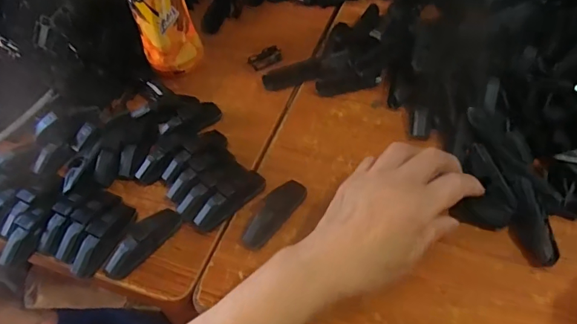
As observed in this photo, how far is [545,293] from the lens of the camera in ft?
1.18

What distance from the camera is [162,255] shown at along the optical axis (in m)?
0.41

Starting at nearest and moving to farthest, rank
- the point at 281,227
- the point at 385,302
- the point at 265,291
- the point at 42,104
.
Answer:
1. the point at 265,291
2. the point at 385,302
3. the point at 281,227
4. the point at 42,104

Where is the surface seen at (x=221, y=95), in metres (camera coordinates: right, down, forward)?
(-0.076, -0.076, 0.531)

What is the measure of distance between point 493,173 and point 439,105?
94 mm

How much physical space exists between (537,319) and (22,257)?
0.43m

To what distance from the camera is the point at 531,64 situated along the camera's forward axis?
17.98 inches

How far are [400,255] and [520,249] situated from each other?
4.51 inches

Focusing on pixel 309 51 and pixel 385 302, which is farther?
pixel 309 51

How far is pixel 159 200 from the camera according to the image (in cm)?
45.5

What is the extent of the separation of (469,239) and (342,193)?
4.42 inches

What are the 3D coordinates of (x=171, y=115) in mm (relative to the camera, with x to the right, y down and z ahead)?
(-125, -49, 500)

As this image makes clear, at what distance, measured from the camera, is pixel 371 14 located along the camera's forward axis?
58.0 centimetres

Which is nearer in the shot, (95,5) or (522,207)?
(522,207)

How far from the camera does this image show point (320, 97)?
20.15 inches

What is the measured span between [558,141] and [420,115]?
0.12m

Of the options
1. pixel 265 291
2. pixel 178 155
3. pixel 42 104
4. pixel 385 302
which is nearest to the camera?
pixel 265 291

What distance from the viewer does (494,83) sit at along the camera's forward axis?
460mm

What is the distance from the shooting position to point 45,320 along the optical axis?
61.5cm

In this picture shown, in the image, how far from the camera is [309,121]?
0.49 m

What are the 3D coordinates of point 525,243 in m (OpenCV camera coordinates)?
(0.194, 0.067, 0.382)

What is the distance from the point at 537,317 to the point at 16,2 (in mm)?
640
